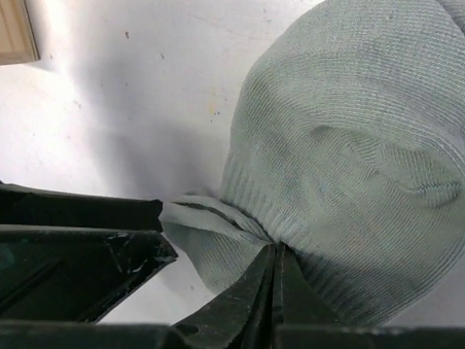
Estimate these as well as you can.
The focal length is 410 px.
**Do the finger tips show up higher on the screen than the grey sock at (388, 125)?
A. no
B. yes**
A.

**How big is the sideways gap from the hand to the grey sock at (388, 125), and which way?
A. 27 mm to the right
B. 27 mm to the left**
A.

